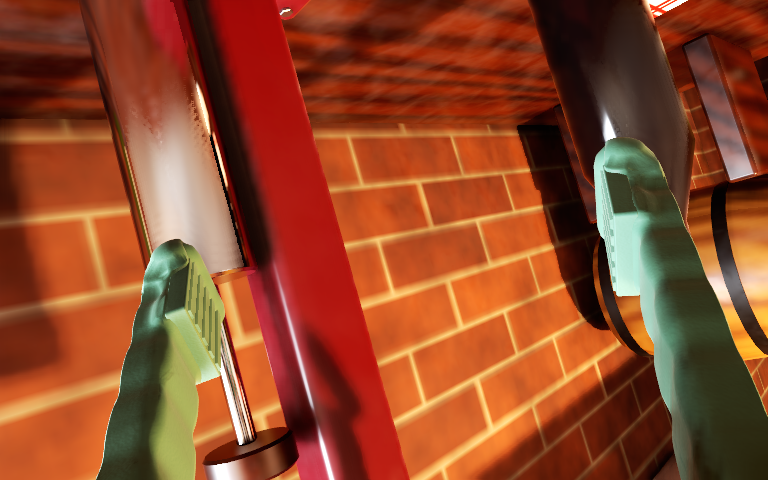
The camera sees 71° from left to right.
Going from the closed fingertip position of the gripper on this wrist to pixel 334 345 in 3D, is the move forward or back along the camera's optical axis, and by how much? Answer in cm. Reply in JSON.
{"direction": "forward", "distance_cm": 11.0}

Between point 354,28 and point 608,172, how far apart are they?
0.380 meters

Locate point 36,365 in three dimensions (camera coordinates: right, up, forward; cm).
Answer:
(-28.3, -10.2, 44.1)

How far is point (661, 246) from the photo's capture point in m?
0.118

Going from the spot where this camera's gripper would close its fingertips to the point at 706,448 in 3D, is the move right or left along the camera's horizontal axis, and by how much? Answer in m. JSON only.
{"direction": "right", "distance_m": 0.041}

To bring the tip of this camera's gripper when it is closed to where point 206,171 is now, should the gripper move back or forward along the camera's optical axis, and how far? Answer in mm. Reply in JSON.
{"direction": "forward", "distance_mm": 79}

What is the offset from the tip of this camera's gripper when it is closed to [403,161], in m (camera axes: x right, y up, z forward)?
(0.025, 0.114, 0.628)

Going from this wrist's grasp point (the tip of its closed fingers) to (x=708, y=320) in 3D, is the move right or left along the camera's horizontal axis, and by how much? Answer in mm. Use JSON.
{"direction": "right", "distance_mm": 54}

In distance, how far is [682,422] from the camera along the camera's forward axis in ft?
0.281

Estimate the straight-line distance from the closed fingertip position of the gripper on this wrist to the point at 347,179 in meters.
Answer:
0.552

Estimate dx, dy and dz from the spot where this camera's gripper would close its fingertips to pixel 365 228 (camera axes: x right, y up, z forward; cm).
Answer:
(-2.9, 1.3, 54.4)

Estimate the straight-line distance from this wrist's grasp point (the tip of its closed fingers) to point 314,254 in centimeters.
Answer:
12.4

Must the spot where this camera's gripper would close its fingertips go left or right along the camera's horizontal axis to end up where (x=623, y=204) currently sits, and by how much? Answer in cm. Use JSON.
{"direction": "right", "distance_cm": 5.5}

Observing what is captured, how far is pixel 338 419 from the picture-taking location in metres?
0.277

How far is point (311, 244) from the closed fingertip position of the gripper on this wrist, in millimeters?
124

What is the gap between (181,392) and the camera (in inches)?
5.14

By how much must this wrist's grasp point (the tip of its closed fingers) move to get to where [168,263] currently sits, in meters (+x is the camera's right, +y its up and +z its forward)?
(-0.069, -0.009, -0.013)

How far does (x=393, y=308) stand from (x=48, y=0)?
50.2 centimetres

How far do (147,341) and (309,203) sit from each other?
0.170 metres

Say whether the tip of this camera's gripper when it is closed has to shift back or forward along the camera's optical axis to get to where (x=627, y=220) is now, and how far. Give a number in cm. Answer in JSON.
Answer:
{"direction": "back", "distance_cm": 4.6}
